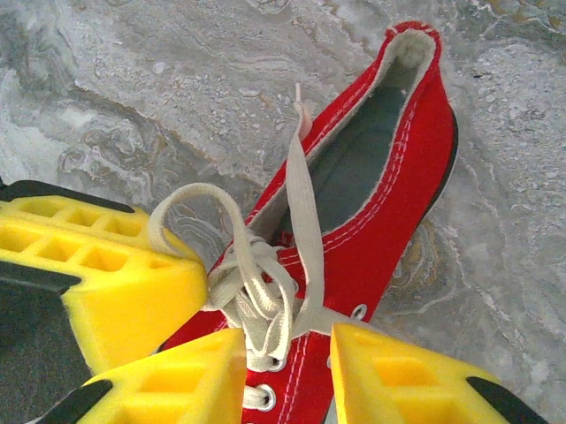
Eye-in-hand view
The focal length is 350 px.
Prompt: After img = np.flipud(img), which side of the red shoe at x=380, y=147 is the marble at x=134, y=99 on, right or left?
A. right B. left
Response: B.

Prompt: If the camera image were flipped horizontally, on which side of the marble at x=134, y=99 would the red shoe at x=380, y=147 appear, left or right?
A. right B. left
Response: B.

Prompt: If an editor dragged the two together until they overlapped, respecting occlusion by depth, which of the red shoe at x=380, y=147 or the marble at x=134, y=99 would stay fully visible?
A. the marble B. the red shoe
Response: B.

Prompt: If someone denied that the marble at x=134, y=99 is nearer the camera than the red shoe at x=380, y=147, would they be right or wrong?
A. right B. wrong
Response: A.

